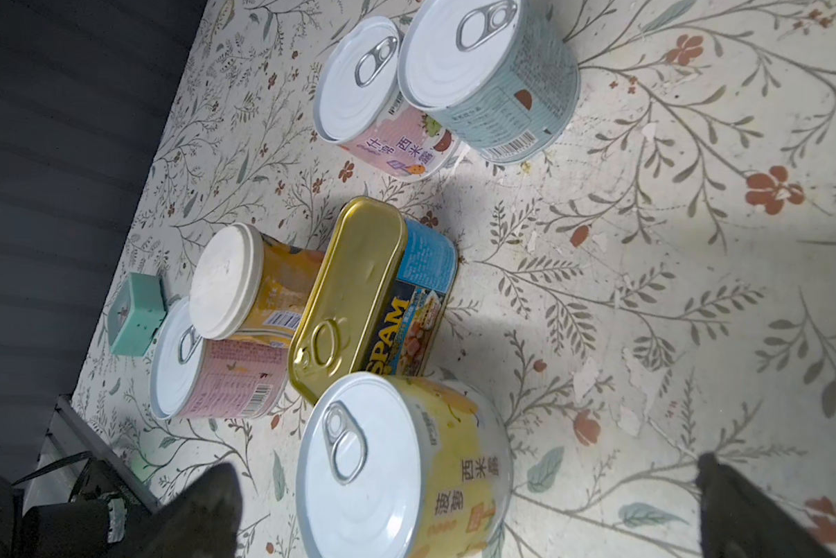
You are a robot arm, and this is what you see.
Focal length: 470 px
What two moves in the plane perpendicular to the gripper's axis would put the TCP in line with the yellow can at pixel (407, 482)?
Left by 0.022 m, then down by 0.069 m.
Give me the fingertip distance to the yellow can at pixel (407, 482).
Approximately 0.090 m.
